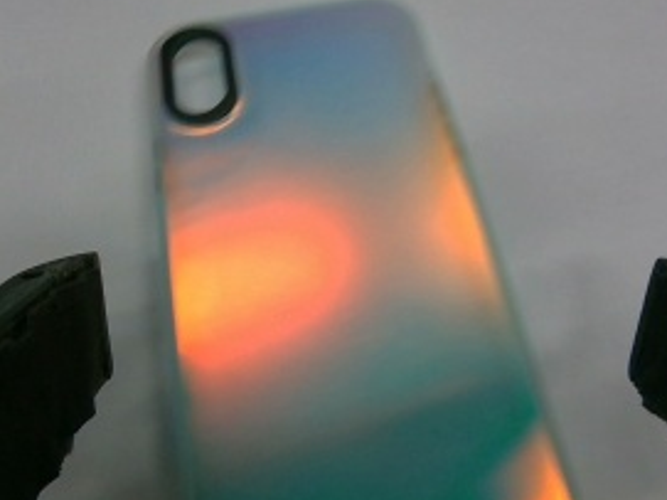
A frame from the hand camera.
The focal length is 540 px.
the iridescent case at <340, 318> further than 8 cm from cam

yes

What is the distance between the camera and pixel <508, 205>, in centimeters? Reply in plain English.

It's roughly 13.6 cm from the lens.

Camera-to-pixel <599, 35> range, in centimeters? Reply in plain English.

Somewhere near 15.8 cm.

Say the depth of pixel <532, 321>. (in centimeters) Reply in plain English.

12.5 cm, roughly.

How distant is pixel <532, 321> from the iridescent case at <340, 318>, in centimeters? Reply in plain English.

It's about 5.0 cm.

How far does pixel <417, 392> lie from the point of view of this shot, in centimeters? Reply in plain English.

9.8 cm, roughly.

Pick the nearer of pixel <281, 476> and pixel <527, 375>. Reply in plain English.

Going with pixel <281, 476>.

